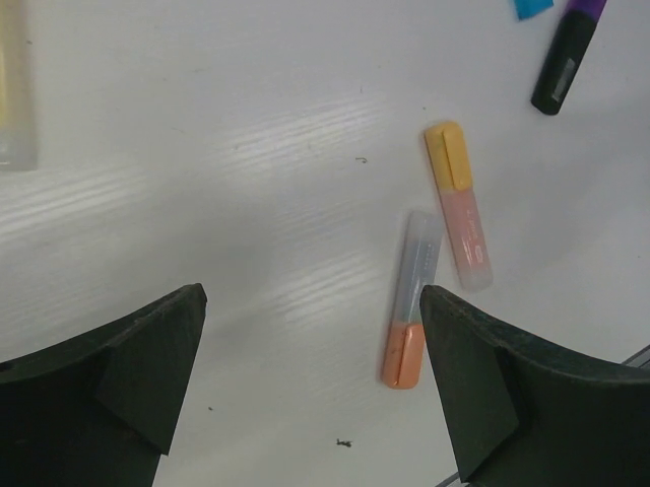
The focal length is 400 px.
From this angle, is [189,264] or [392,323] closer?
[189,264]

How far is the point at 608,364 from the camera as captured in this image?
0.075m

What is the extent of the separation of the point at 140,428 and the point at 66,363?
0.034 meters

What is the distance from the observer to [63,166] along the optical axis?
0.190 m

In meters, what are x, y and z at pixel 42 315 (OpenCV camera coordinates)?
(-0.139, 0.032, 0.192)

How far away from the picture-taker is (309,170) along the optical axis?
236 millimetres

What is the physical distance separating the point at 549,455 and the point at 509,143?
0.877 ft

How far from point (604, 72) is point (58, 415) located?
1.348ft

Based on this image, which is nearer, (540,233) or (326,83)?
(326,83)

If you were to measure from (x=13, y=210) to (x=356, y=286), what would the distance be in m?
0.185

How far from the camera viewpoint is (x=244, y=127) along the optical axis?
22.0 centimetres

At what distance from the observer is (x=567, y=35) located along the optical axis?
28.7 cm

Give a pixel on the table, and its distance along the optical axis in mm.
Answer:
[254,152], 223 mm

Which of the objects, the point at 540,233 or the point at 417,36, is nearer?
the point at 417,36

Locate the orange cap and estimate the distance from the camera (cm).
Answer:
(404, 355), 25.5 cm

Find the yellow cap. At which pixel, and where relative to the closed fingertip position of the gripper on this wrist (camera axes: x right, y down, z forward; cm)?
[448,154], offset (8.3, -7.7, 10.4)

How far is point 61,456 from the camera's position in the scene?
73 mm

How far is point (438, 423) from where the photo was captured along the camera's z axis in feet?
0.940

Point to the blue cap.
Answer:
[531,7]

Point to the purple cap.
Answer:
[587, 8]

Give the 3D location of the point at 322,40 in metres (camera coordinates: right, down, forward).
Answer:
(-0.003, -0.123, 0.233)

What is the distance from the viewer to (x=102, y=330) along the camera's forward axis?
99mm
